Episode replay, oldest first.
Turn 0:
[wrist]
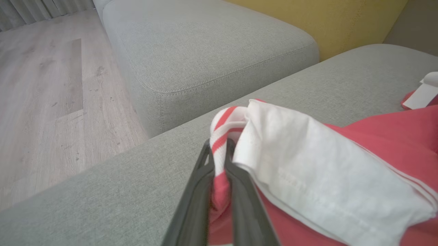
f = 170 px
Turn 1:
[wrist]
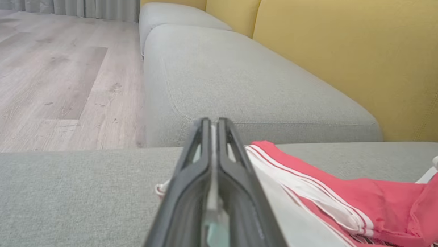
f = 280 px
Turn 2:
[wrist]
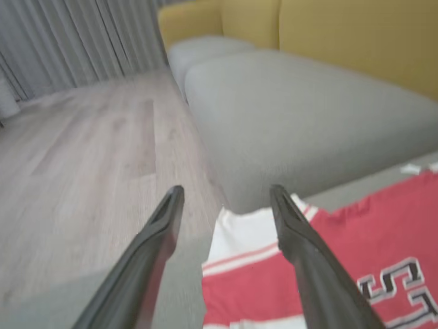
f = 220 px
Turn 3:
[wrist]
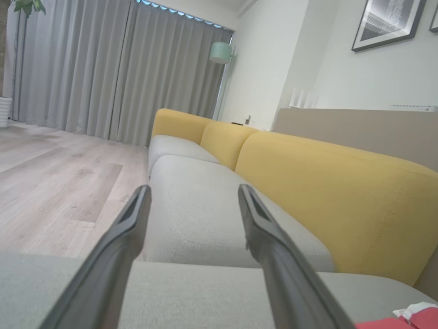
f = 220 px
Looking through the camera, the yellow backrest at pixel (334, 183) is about 88 cm away.
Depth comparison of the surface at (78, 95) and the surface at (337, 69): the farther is the surface at (78, 95).
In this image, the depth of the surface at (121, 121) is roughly 331 cm.
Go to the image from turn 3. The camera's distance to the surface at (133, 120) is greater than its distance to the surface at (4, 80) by 102 cm.
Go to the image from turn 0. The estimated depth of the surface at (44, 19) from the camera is 212 cm.
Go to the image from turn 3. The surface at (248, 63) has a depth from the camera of 273 cm.
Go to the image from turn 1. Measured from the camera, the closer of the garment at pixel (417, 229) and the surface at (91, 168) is the garment at pixel (417, 229).
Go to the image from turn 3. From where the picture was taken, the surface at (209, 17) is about 335 cm away.
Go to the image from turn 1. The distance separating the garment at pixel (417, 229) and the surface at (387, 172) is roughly 15 cm.
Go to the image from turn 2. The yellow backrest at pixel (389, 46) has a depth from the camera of 68 cm.
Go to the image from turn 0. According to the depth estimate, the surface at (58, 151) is 66 cm from the camera.
